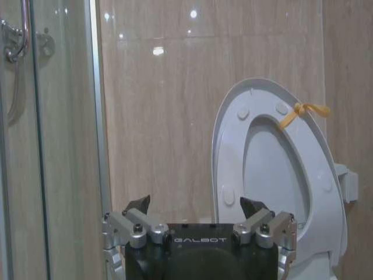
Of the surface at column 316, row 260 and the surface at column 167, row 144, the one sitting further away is the surface at column 167, row 144.
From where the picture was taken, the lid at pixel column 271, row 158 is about 63 cm away.
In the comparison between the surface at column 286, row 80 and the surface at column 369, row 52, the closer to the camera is the surface at column 369, row 52.
